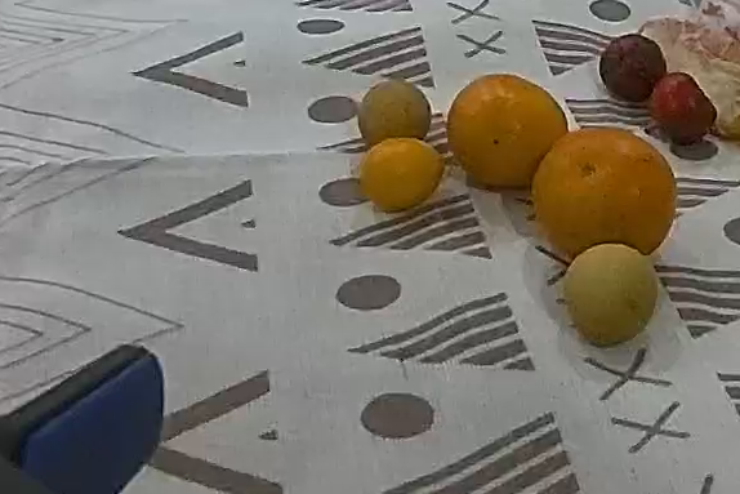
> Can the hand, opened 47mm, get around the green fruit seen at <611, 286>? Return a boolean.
true
